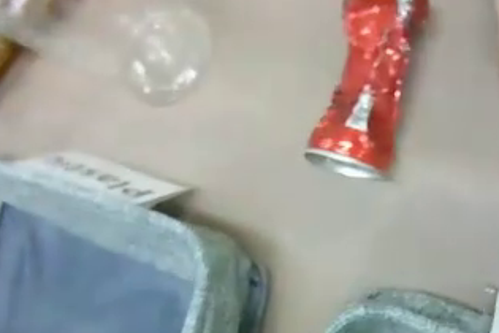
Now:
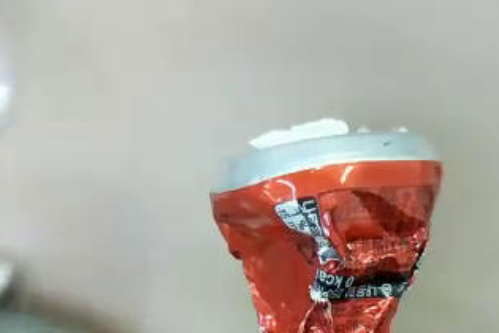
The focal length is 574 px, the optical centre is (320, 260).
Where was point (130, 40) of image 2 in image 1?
[296, 33]
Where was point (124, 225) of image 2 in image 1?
[278, 161]
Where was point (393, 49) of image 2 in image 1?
[480, 44]
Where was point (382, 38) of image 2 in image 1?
[472, 36]
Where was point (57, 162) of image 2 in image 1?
[233, 114]
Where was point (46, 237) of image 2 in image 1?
[216, 168]
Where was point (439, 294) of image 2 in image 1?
out of view
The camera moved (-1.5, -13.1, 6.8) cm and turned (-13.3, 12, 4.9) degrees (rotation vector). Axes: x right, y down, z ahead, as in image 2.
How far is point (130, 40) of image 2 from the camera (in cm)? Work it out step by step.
Same point in image 1: (296, 33)
Lens distortion: too large to triangulate
Estimated depth: about 26.0 cm
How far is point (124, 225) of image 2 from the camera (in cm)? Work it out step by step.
Same point in image 1: (278, 161)
Lens distortion: too large to triangulate
Estimated depth: about 28.4 cm
